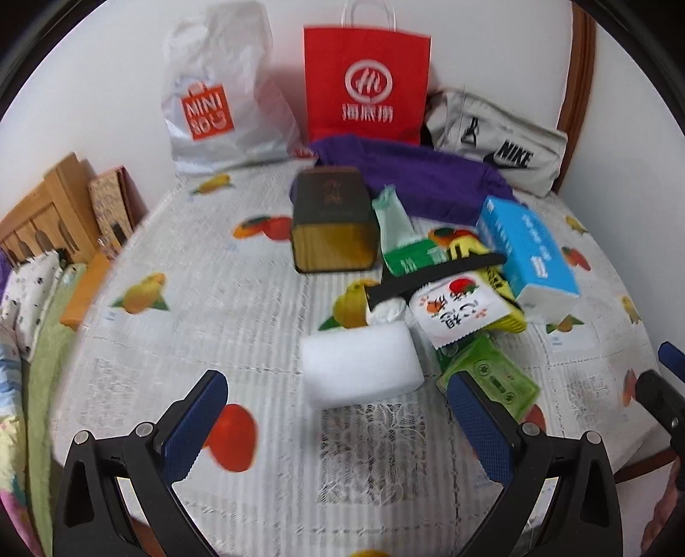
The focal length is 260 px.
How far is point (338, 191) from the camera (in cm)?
25.2
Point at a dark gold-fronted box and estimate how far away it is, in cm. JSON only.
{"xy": [334, 223], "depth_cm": 22.1}
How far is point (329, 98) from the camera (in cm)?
38.2
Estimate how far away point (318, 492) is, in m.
0.143
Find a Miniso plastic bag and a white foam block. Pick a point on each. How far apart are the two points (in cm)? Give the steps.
Miniso plastic bag: at (218, 94), depth ≈ 28.5 cm
White foam block: at (361, 369), depth ≈ 16.9 cm
Offset across the image ≈ 41.2 cm
Depth offset = 28.5 − 16.9 = 11.6 cm
Distance = √(offset across the image² + depth offset²) = √(41.2² + 11.6²) = 42.8 cm
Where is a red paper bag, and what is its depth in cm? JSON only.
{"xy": [365, 82], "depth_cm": 35.4}
